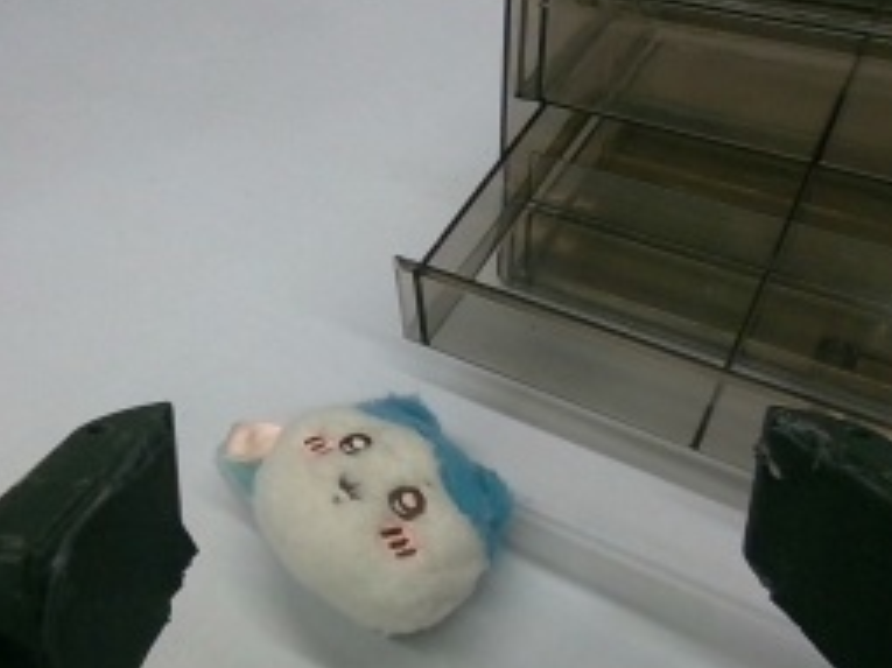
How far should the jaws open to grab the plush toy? approx. 6.2 centimetres
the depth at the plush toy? approx. 17.1 centimetres
